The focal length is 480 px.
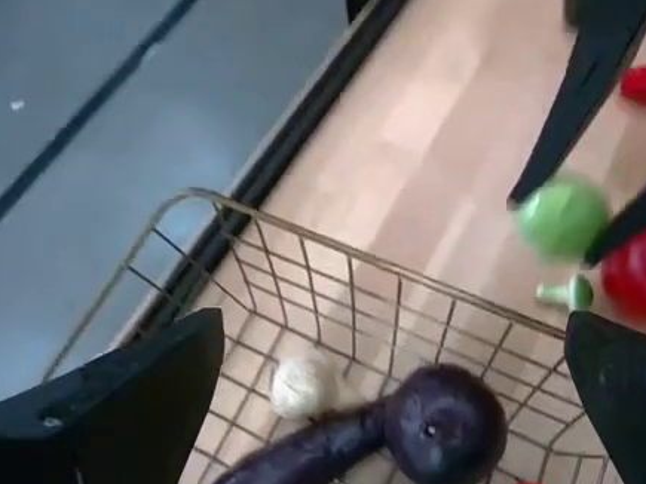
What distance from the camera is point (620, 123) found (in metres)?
0.393

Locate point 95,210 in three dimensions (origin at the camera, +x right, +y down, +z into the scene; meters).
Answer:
(-0.691, -0.097, 1.515)

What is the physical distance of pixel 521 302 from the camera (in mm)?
343

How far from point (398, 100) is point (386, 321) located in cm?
21.0

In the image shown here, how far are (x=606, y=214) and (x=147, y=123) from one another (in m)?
1.664

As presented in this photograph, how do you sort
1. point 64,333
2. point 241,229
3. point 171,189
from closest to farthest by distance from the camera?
point 241,229 → point 64,333 → point 171,189

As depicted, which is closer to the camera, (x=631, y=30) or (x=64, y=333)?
(x=631, y=30)

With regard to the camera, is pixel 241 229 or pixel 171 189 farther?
pixel 171 189

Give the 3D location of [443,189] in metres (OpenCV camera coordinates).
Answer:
(0.100, -0.044, 0.394)

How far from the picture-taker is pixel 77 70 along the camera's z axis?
1792 millimetres

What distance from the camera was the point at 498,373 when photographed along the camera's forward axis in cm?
32.5

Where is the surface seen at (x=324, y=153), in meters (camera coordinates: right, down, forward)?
(0.002, -0.078, 0.429)

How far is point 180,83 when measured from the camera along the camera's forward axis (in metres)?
1.678

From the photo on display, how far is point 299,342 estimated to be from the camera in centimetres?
36.1

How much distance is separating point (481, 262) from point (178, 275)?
0.773 feet

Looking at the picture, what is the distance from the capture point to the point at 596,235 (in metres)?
0.146

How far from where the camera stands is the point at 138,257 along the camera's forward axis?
1.415 metres

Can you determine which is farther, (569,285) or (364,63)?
(364,63)

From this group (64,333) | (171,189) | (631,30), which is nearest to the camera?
(631,30)

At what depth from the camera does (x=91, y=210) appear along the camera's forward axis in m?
1.518

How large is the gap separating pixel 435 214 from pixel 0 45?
2.159 m

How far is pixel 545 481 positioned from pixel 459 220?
0.634 feet

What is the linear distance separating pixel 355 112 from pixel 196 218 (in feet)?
3.513
